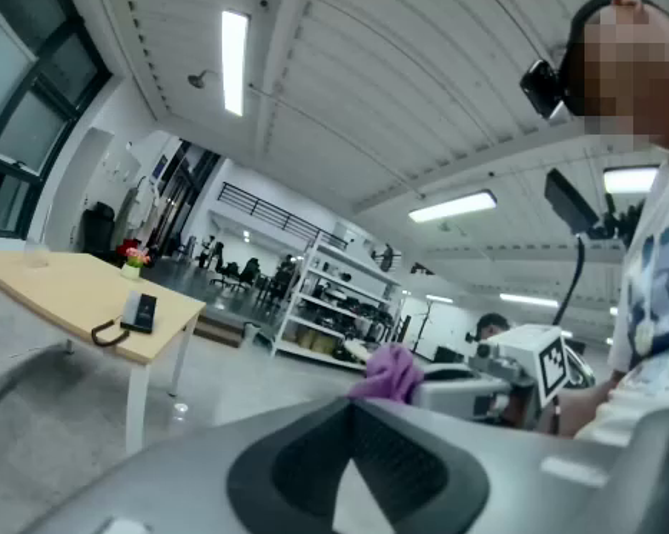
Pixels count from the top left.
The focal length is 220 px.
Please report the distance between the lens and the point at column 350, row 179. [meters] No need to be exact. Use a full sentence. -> Measured from the camera, the point at column 350, row 179 is 3.1 m away.
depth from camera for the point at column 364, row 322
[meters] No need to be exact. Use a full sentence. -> Looking through the camera, the point at column 364, row 322 is about 3.6 m away.
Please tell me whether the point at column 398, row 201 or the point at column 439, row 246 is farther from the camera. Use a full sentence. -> Of the point at column 398, row 201 and the point at column 439, row 246, the more remote from the camera is the point at column 439, row 246.
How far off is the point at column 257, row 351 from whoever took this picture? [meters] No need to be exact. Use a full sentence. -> The distance between the lens and the point at column 257, row 351 is 2.8 m.
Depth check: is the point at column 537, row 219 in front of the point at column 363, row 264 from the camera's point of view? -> Yes.
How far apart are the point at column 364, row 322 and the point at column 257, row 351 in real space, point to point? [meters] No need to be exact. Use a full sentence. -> distance from the point at column 364, row 322 to the point at column 257, row 351 is roughly 1.8 m
